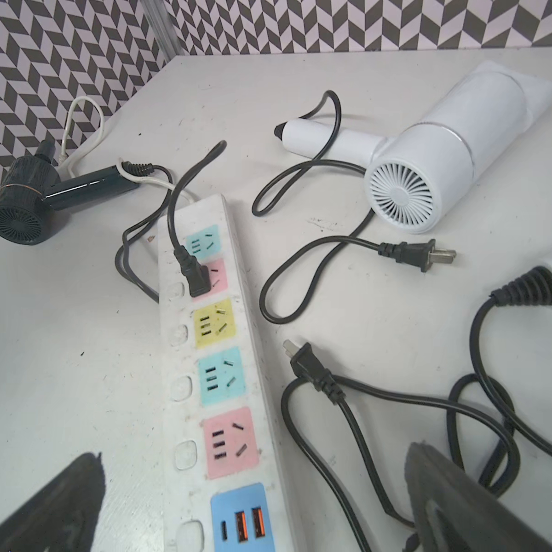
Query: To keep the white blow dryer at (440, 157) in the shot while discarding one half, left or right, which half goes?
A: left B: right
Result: A
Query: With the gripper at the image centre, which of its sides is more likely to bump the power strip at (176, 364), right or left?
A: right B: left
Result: B
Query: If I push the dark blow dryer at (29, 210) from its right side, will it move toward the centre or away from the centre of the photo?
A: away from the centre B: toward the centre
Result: A
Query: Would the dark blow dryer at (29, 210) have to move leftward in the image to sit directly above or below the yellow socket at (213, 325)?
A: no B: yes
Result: A
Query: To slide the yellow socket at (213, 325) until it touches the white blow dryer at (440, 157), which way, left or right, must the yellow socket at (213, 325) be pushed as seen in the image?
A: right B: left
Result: A
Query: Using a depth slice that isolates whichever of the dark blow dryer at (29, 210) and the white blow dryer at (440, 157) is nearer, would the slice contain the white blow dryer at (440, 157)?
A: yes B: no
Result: A
